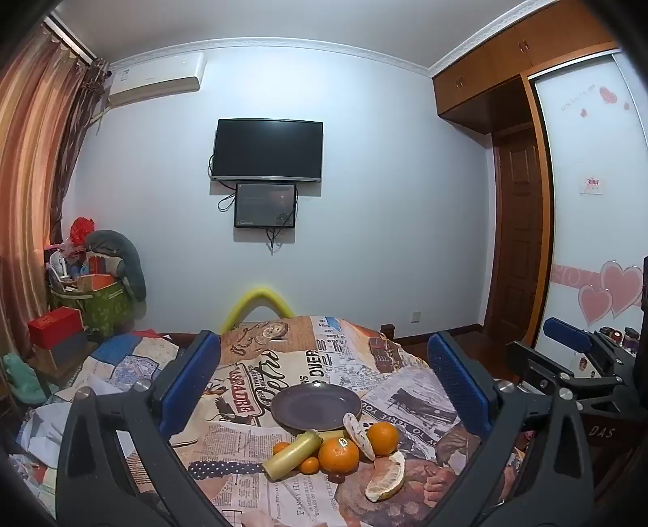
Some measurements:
> Which one is more in the foreground, the point at 293,336 or the point at 420,162? Reply in plain English.
Between the point at 293,336 and the point at 420,162, the one closer to the camera is the point at 293,336.
> I need to know if the point at 153,206 is closer than 7 feet to the camera. Yes or no?
yes
> How much further from the camera does the point at 483,311 appear to be than the point at 183,135? Give it in feet. Reply in plain English.
Taking the point at 183,135 as the reference, the point at 483,311 is farther away by 2.4 feet.
> Can you tell how far the point at 276,308 is from the camera? Give it in feet. Reply in plain English.
The camera depth at the point at 276,308 is 5.5 feet.
> If I'm looking through this camera, how far away is the point at 425,351? Give it in feet. Reply in plain English.
The range from the camera to the point at 425,351 is 6.1 feet.
